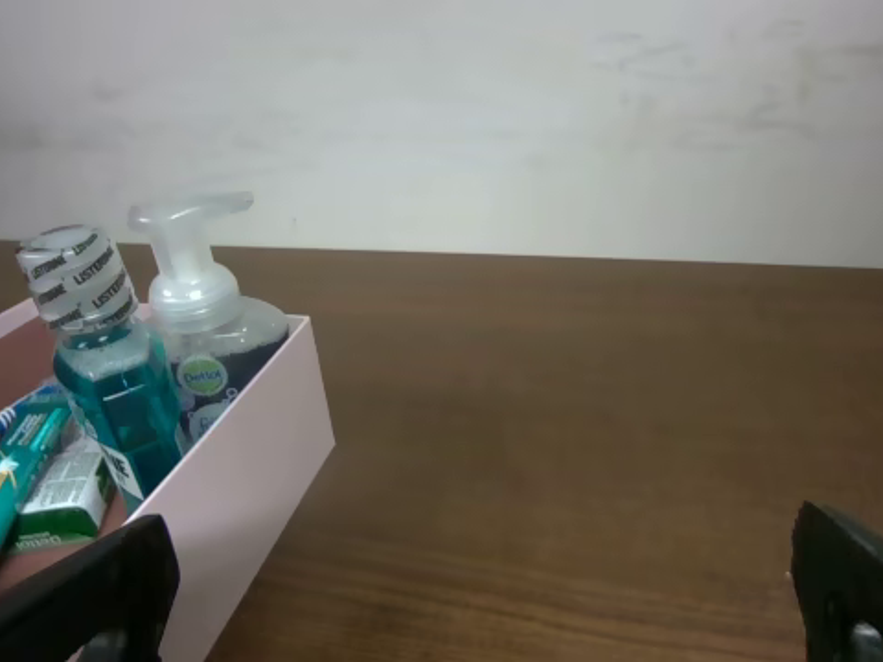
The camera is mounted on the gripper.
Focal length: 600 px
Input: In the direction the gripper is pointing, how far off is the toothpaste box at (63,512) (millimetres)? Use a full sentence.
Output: In the gripper's forward direction, the gap from the tips to the toothpaste box at (63,512) measures 161 mm.
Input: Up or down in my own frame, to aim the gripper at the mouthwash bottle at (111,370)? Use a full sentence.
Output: To aim directly at the mouthwash bottle at (111,370), the end effector must shift, in its own frame, down.
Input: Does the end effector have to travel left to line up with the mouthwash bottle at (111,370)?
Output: Yep.
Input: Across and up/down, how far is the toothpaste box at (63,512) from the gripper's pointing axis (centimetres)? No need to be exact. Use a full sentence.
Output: The sideways and vertical offset from the gripper's axis to the toothpaste box at (63,512) is 20 cm to the left and 14 cm down.
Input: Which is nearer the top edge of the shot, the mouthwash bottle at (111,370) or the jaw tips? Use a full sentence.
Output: The mouthwash bottle at (111,370) is nearer the top of the shot than the jaw tips.
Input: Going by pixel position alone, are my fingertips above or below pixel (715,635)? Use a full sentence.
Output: In the 2D image, the fingertips are above pixel (715,635).
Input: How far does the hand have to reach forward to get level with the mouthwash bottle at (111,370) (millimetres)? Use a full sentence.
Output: Ignoring sideways offset, the mouthwash bottle at (111,370) is ahead of the fingertips along the gripper's pointing direction by 118 mm.
